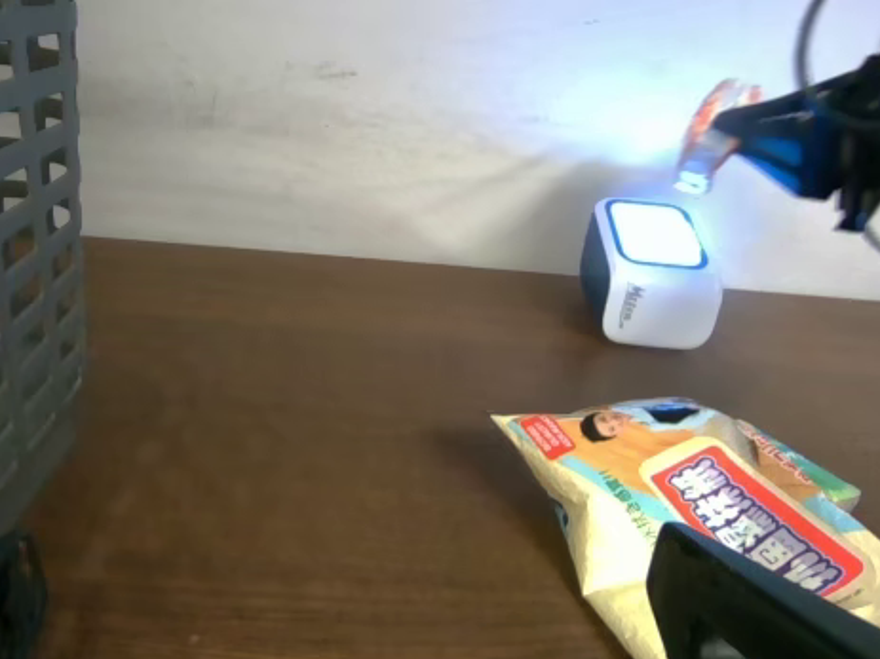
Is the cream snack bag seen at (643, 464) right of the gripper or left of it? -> Compared with the jaws, the cream snack bag seen at (643, 464) is off to the right.
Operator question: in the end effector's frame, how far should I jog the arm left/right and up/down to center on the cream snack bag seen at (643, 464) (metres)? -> The alignment correction needed for the cream snack bag seen at (643, 464) in gripper coordinates is 0.147 metres to the right and 0.119 metres down.
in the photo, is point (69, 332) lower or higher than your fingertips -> In the photo, point (69, 332) appears higher than the fingertips.
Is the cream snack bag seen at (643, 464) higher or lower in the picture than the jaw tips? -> In the picture, the cream snack bag seen at (643, 464) appears higher than the jaw tips.
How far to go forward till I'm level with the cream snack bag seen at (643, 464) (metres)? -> Measured along the approach axis, the fingertips are short of the cream snack bag seen at (643, 464) by 0.180 metres.
